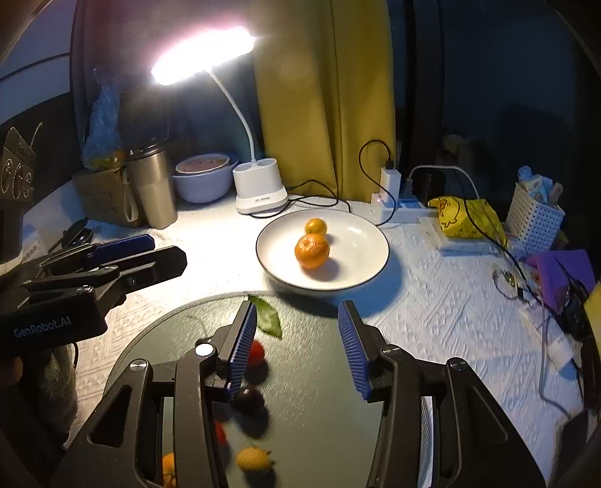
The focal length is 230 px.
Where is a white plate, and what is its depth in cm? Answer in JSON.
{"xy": [360, 249], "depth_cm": 32.0}
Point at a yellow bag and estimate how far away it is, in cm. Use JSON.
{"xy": [455, 224], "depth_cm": 29.9}
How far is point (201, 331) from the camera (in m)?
0.22
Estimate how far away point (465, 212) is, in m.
0.29
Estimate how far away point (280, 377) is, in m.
0.18
